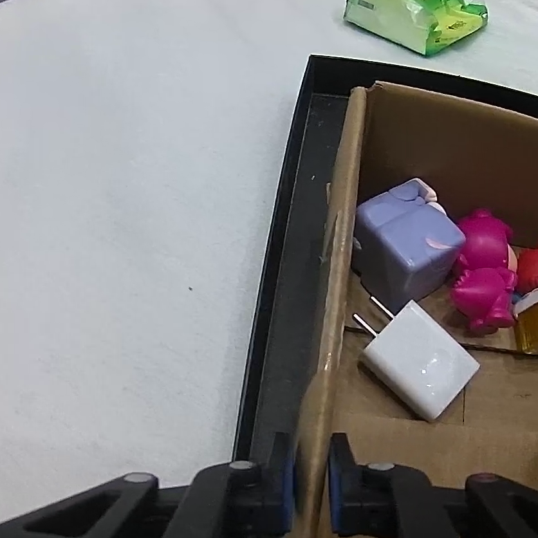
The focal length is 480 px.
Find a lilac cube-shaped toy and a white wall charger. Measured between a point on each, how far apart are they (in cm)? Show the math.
Lilac cube-shaped toy: at (408, 246), depth: about 20.5 cm
White wall charger: at (421, 368), depth: about 21.0 cm
Difference in the image plane: about 5.4 cm
Depth difference = 21.0 - 20.5 = 0.5 cm
Total distance = sqrt(difference in the image plane^2 + depth difference^2) = sqrt(5.4^2 + 0.5^2) = 5.4 cm
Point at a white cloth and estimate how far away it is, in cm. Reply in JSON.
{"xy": [28, 223], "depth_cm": 27.0}
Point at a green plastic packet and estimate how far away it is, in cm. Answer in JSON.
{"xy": [417, 4], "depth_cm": 32.7}
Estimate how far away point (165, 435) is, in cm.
22.1
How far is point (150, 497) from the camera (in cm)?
9.0
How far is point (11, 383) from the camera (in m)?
0.227
